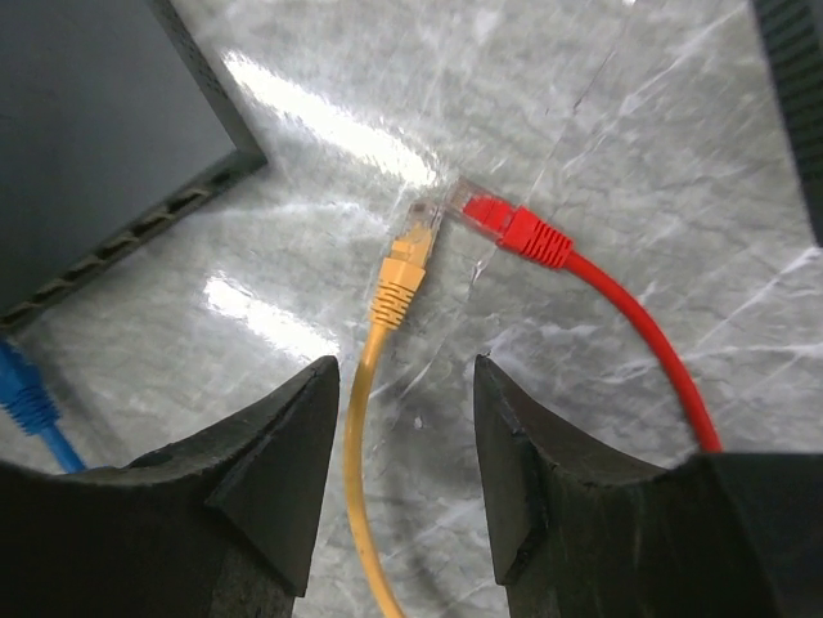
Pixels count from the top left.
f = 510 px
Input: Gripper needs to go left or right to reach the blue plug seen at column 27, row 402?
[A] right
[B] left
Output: B
